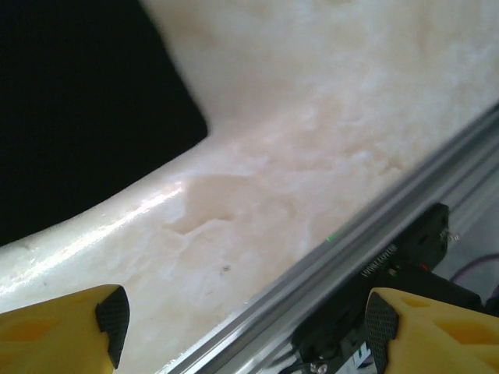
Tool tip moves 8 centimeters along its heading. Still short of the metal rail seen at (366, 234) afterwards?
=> yep
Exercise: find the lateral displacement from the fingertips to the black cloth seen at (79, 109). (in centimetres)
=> 6.0 centimeters left
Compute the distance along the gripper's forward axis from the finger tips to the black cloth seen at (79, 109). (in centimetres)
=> approx. 4.1 centimeters
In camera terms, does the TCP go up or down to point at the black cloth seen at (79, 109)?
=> up
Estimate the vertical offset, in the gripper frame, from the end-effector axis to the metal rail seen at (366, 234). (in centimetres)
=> 7.5 centimeters down
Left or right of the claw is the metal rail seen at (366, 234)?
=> right
